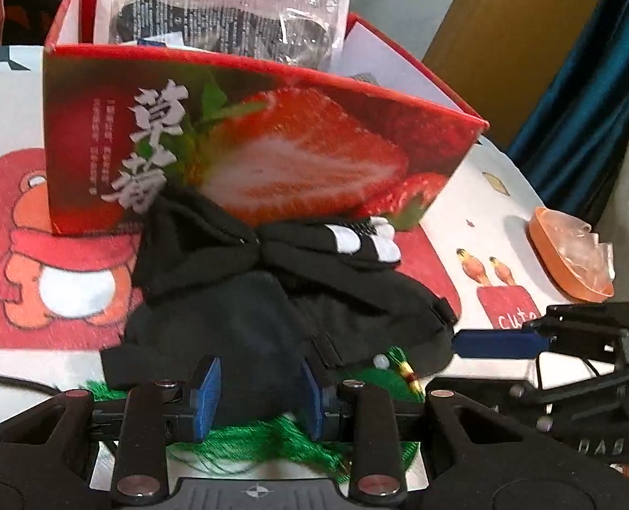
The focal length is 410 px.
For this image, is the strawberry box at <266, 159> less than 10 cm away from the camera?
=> no
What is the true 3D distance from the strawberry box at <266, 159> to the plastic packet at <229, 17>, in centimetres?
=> 18.5
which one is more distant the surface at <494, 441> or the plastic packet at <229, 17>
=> plastic packet at <229, 17>
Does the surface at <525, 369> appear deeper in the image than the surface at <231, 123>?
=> yes
